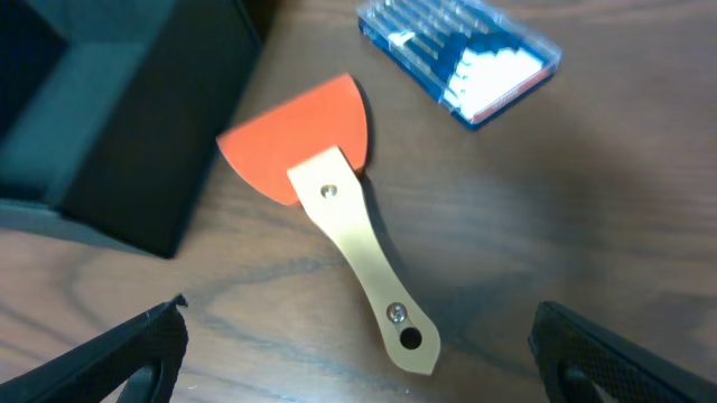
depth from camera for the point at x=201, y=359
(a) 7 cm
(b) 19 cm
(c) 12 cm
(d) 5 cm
(b)
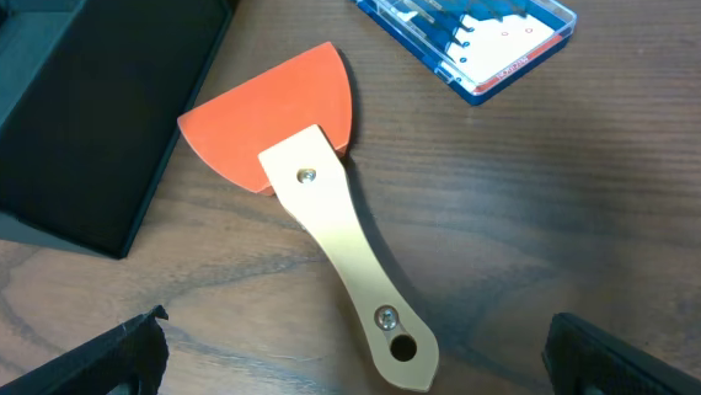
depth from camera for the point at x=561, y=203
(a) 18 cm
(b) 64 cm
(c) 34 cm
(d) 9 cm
(a)
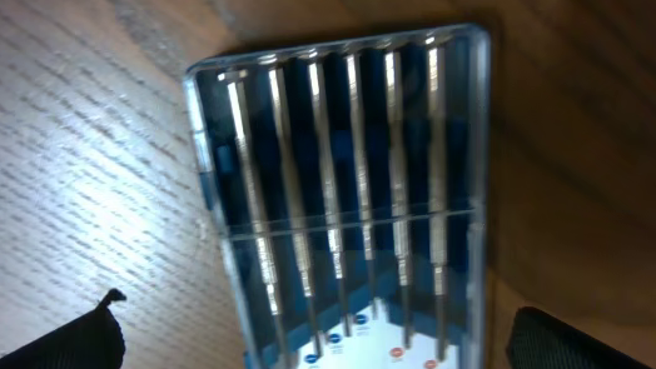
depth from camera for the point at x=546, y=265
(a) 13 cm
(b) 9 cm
(a)
